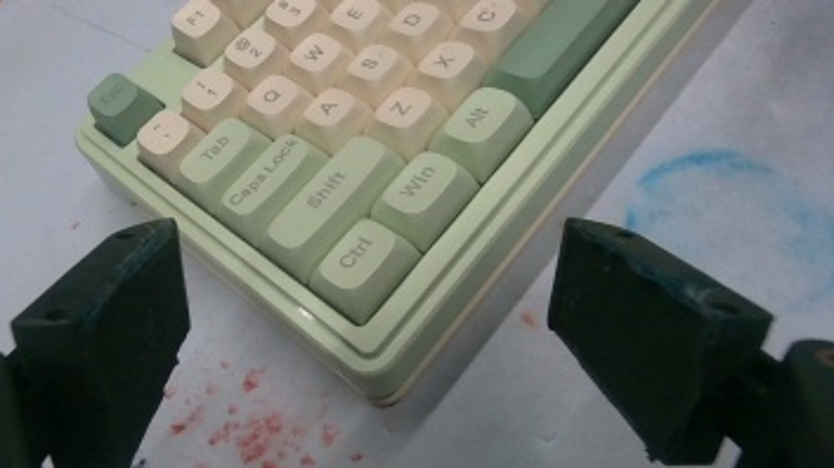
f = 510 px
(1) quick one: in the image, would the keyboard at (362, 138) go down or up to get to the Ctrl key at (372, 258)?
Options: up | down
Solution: down
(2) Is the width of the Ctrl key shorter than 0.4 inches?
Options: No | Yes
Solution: No
